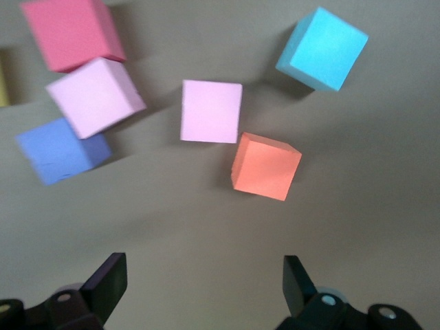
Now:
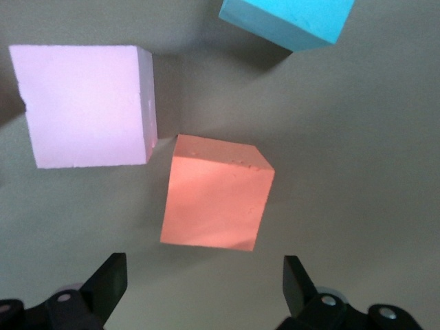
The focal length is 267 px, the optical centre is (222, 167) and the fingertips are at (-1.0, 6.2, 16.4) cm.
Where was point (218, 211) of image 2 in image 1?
[269, 173]
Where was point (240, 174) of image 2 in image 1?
[283, 153]
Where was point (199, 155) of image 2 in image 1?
[261, 142]
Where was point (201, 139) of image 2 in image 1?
[257, 136]
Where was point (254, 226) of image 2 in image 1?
[287, 185]
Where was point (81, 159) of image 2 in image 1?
[203, 137]
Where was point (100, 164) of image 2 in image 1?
[212, 141]
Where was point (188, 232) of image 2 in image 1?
[250, 184]
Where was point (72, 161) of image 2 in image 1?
[199, 138]
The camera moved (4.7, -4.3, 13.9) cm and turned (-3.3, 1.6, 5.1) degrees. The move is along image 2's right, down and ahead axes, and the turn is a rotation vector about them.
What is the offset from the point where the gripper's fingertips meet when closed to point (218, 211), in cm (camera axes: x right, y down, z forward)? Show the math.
In image 1: (269, 173)
Lens distortion: small
With the camera's turn undone = (269, 173) rotated by (3.3, -1.6, -5.1) degrees = (261, 154)
Parallax in y = 154 - 211 = -57 px
Pixels from centre = 154 - 167 = -13 px
Depth = (focal length * move down - pixels from centre * move ahead) / parallax = (267 * (-4.3) - (-13) * 13.9) / (-57) = (-1148.1 - (-180.7)) / (-57) = -967.4 / (-57) = 17.0 cm
Right of the camera = (x - centre x) * depth / focal length = (218 - 222) * 17.0 / 267 = -0.3 cm
Down from the camera = (y - centre y) * depth / focal length = (211 - 167) * 17.0 / 267 = 2.8 cm
From the fingertips = (right, down, depth) - fingertips = (-0.3, 2.8, 17.0) - (-1.0, 6.2, 16.4) = (0.7, -3.4, 0.6) cm
Between the fingers? no
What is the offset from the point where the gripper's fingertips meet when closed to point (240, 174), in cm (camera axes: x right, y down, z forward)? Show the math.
In image 1: (283, 153)
Lens distortion: small
With the camera's turn undone = (283, 153) rotated by (3.3, -1.6, -5.1) degrees = (273, 133)
Parallax in y = 133 - 174 = -41 px
Pixels from centre = 133 - 167 = -34 px
Depth = (focal length * move down - pixels from centre * move ahead) / parallax = (267 * (-4.3) - (-34) * 13.9) / (-41) = (-1148.1 - (-472.6)) / (-41) = -675.5 / (-41) = 16.5 cm
Right of the camera = (x - centre x) * depth / focal length = (240 - 222) * 16.5 / 267 = 1.1 cm
Down from the camera = (y - centre y) * depth / focal length = (174 - 167) * 16.5 / 267 = 0.4 cm
From the fingertips = (right, down, depth) - fingertips = (1.1, 0.4, 16.5) - (-1.0, 6.2, 16.4) = (2.1, -5.8, 0.1) cm
Between the fingers? no
